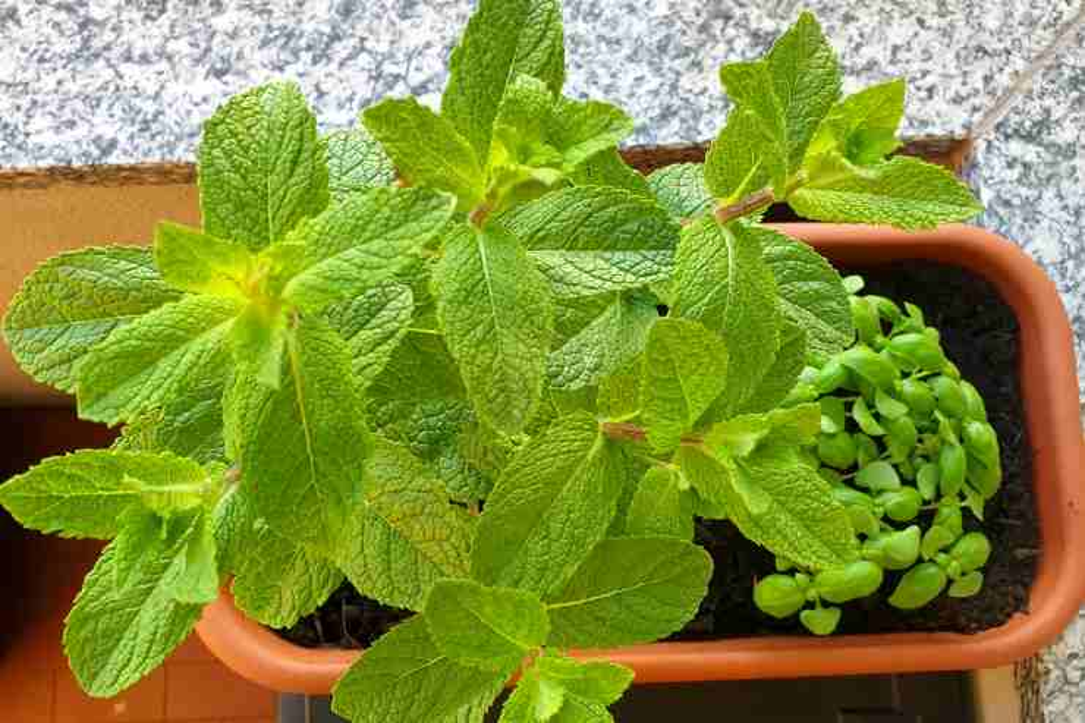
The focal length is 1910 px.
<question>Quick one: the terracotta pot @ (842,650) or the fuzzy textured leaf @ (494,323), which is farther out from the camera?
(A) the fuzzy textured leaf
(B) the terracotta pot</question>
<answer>B</answer>
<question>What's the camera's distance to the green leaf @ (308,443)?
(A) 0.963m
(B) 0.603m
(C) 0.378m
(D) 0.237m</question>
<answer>B</answer>
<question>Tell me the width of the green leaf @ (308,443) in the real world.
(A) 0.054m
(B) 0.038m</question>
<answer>B</answer>
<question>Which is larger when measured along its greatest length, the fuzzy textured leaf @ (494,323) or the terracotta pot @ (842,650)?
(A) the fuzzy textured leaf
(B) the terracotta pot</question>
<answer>B</answer>
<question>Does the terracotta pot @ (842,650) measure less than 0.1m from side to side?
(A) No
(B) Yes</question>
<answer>A</answer>
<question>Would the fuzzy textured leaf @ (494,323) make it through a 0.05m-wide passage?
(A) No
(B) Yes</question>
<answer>B</answer>
